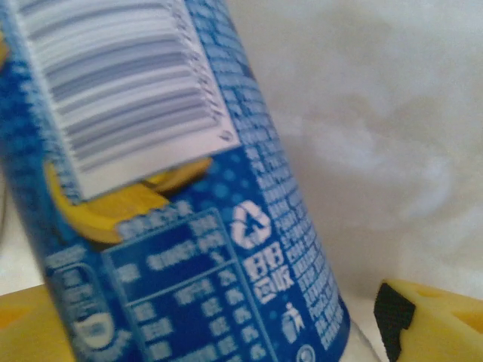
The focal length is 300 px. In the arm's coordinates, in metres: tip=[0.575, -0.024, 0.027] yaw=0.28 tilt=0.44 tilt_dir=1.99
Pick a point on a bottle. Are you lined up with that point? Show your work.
Bottle: pixel (176, 245)
Spot straight below the gripper: (239, 291)
Gap right in the image ≈ -0.009 m
Gap up in the image ≈ 0.023 m
Image right, in the arm's axes = (cos(yaw), sin(yaw)) = (cos(0.28), sin(0.28)) = (0.961, 0.276)
Image up, in the arm's axes = (-sin(yaw), cos(yaw)) = (-0.276, 0.961)
Move = gap right * image right + gap up * image up = -0.009 * (0.961, 0.276) + 0.023 * (-0.276, 0.961) = (-0.015, 0.020) m
New position = tip + move = (0.575, -0.024) + (-0.015, 0.020) = (0.560, -0.004) m
Distance to move = sqrt((-0.015)^2 + 0.020^2) = 0.025 m
Lined up (within 0.02 m)? 0.025 >= 0.02, so no
